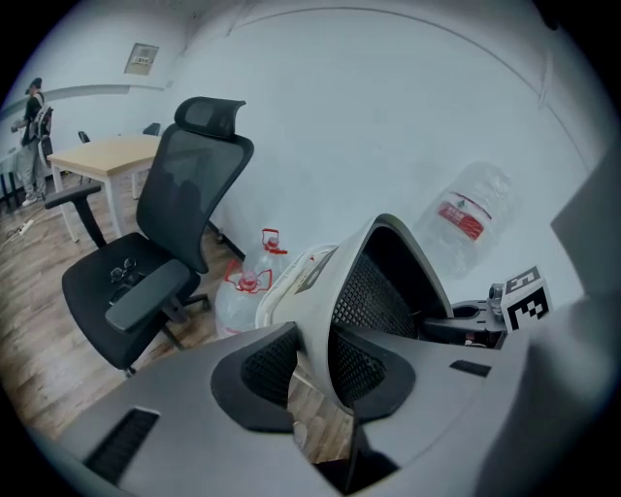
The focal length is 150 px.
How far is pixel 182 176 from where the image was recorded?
0.43 m

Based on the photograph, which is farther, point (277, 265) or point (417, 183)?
point (277, 265)

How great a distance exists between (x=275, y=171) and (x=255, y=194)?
0.746 ft

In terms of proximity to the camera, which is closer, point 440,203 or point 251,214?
point 440,203

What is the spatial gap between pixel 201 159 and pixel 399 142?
83.3 centimetres

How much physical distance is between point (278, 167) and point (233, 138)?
405 millimetres

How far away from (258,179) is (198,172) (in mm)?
505

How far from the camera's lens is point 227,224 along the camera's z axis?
3.916 ft

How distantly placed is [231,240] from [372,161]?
122.8 cm

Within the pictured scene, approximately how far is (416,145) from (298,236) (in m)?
0.79

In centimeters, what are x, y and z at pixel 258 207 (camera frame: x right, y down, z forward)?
(-36.1, -29.6, 97.7)

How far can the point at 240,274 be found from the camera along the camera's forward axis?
563 mm

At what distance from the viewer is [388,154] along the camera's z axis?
21.86 inches

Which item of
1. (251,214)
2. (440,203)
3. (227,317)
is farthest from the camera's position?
(251,214)

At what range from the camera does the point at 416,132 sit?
0.46 metres

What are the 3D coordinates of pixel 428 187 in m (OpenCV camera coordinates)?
(0.533, -0.277, 0.526)

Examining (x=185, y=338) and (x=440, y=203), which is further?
(x=185, y=338)

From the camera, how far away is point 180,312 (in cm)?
36.3

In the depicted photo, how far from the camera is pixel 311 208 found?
810 mm

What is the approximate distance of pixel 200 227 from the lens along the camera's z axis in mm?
474

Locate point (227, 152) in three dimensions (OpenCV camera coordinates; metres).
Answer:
(-0.301, -0.352, 0.436)

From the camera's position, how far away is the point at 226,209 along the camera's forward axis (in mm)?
1140

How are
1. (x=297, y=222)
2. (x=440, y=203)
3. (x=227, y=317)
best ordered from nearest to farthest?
(x=440, y=203) < (x=227, y=317) < (x=297, y=222)
